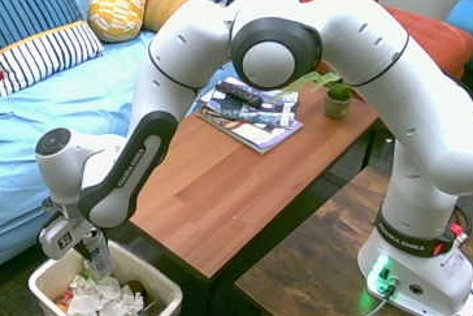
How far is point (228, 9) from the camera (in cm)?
77.0
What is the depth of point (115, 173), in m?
0.847
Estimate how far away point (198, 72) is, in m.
0.790
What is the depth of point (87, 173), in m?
0.913
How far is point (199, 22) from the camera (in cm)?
75.4
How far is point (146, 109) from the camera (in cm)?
81.0
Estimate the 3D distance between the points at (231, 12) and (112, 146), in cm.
33.3
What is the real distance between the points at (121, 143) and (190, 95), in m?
0.196
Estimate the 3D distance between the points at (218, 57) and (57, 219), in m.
0.459
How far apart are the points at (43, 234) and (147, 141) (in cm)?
32.6
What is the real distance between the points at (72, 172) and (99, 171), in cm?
6.2
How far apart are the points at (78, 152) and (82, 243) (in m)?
0.256
